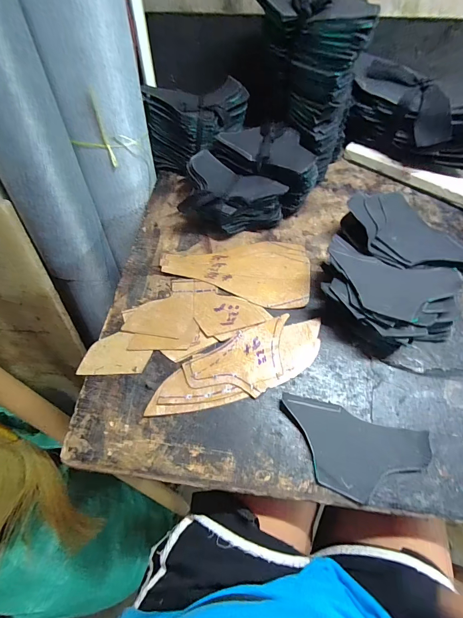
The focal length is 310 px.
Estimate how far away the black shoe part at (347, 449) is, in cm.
32.5
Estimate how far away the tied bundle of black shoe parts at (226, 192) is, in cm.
47.0
